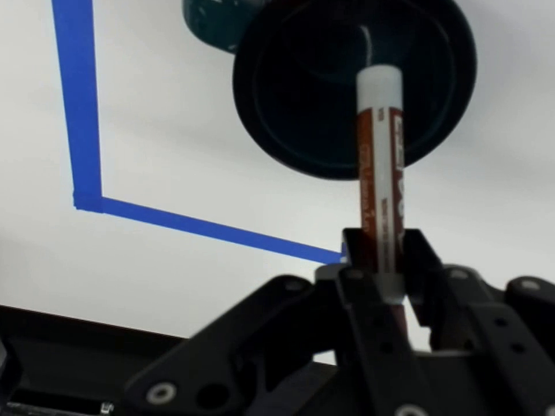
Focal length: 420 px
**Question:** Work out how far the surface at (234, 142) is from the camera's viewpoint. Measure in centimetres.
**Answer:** I'd say 32.7 centimeters.

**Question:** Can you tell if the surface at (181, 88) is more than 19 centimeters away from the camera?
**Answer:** Yes

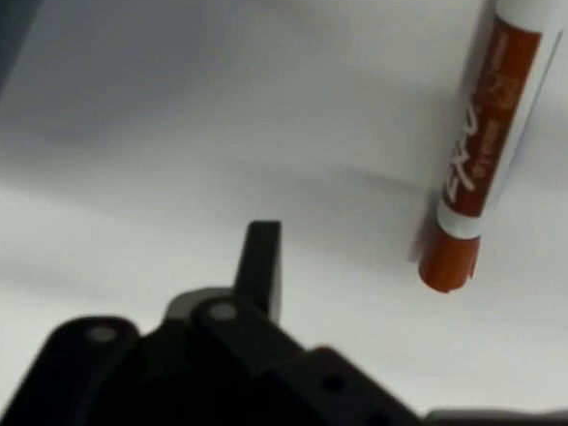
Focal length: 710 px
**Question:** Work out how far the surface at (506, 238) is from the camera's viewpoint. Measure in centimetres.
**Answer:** I'd say 24.5 centimeters.

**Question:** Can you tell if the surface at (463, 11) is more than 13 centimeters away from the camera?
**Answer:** Yes

